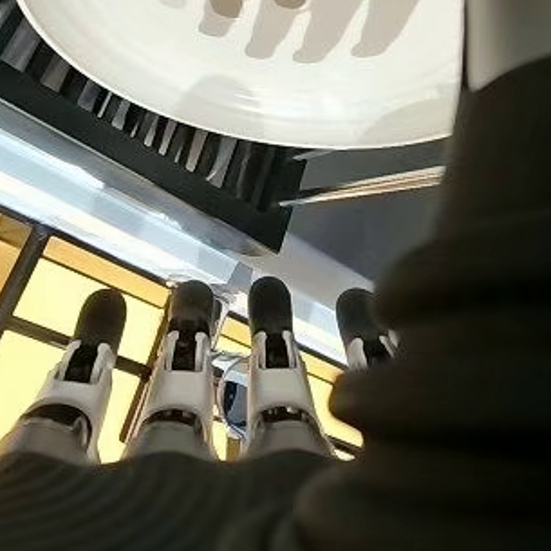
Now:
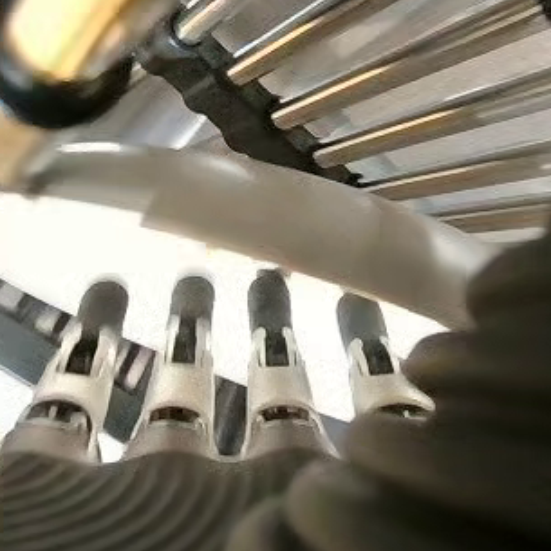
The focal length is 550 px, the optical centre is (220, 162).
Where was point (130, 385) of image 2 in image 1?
[157, 139]
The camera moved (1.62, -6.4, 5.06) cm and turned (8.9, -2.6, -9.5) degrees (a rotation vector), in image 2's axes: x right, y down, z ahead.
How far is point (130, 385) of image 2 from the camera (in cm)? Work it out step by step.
Same point in image 1: (157, 139)
Lens distortion: small
Corrected for the turn = (157, 139) rotated by (-8.9, 2.6, 9.5) degrees = (179, 216)
Shift in y = 216 − 385 = -169 px
Pixels from centre = 216 − 162 = 54 px
Depth = (focal length × move down − pixels from centre × move ahead) / shift = (550 × (-6.4) − 54 × 5.06) / (-169) = (-3520 − 273.24) / (-169) = -3793.24 / (-169) = 22.4 cm
